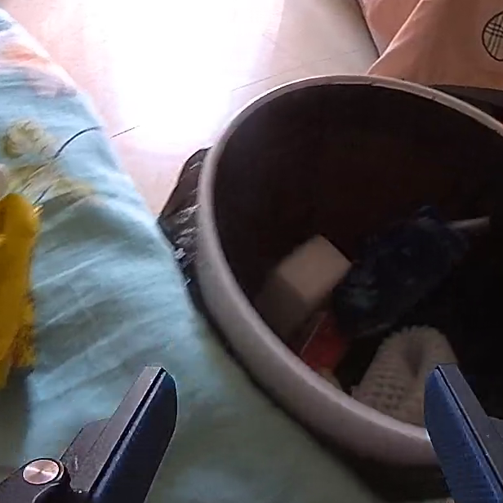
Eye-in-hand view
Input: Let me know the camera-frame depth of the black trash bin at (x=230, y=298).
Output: 164 millimetres
